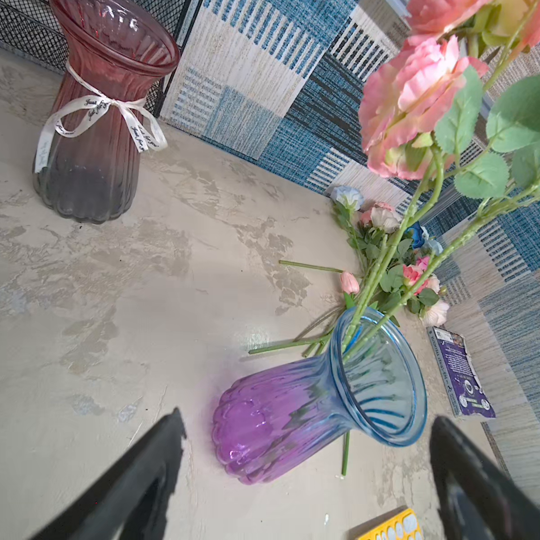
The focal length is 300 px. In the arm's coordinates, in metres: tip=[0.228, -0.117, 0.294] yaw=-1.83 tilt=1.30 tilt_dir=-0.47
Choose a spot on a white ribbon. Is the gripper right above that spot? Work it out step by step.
White ribbon: pixel (97, 102)
Where the gripper would land: (107, 524)
Gap right in the image ~ -0.148 m
Gap up in the image ~ 0.259 m
Image right, in the arm's axes = (cos(yaw), sin(yaw)) = (cos(-1.83), sin(-1.83)) = (-0.256, -0.967)
Image up, in the arm's axes = (-sin(yaw), cos(yaw)) = (0.967, -0.256)
Move = gap right * image right + gap up * image up = -0.148 * (-0.256, -0.967) + 0.259 * (0.967, -0.256) = (0.288, 0.077) m
New position = tip + move = (0.228, -0.117) + (0.288, 0.077) = (0.516, -0.040) m
Length of the move = sqrt(0.288**2 + 0.077**2) = 0.298 m
Lined up (within 0.02 m)? 0.298 >= 0.02, so no
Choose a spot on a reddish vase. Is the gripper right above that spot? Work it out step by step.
Reddish vase: pixel (91, 184)
Where the gripper would land: (107, 524)
Gap right in the image ~ -0.140 m
Gap up in the image ~ 0.266 m
Image right, in the arm's axes = (cos(yaw), sin(yaw)) = (cos(-1.83), sin(-1.83)) = (-0.256, -0.967)
Image up, in the arm's axes = (-sin(yaw), cos(yaw)) = (0.967, -0.256)
Move = gap right * image right + gap up * image up = -0.140 * (-0.256, -0.967) + 0.266 * (0.967, -0.256) = (0.293, 0.067) m
New position = tip + move = (0.228, -0.117) + (0.293, 0.067) = (0.521, -0.050) m
Length of the move = sqrt(0.293**2 + 0.067**2) = 0.301 m
Lined up (within 0.02 m)? 0.301 >= 0.02, so no
